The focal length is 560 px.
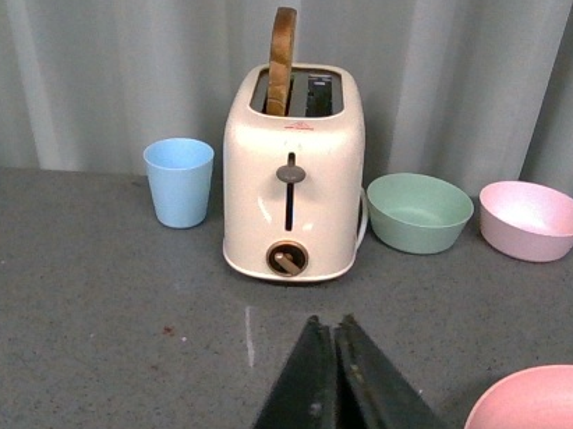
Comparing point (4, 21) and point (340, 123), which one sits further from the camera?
point (4, 21)

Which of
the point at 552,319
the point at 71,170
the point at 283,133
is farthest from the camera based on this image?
the point at 71,170

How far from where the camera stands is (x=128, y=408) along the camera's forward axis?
16.68 inches

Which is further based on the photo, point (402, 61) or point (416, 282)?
point (402, 61)

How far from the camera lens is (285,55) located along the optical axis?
1.690ft

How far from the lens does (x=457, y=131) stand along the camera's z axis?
28.23 inches

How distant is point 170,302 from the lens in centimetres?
53.4

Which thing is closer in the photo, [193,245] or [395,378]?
[395,378]

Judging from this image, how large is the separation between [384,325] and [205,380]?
175mm

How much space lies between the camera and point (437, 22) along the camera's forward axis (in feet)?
2.04

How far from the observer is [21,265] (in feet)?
1.88

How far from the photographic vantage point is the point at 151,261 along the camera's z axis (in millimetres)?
591

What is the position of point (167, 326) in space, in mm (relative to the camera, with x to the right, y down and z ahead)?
(-108, 102, 505)

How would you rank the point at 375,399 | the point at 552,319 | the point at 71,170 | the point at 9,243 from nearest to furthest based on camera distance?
1. the point at 375,399
2. the point at 552,319
3. the point at 9,243
4. the point at 71,170

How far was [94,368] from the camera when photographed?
457 millimetres

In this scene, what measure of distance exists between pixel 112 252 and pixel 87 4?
30.1 centimetres

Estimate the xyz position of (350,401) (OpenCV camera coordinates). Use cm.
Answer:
(0.9, 2.8, 8.2)

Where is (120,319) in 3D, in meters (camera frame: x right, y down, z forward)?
(-0.154, 0.098, 0.511)

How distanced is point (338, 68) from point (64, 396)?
46.1 centimetres

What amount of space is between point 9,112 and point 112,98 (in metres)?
0.15

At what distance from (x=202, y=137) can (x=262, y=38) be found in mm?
154

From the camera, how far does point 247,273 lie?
54.6cm

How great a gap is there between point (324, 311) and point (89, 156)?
42.4 centimetres
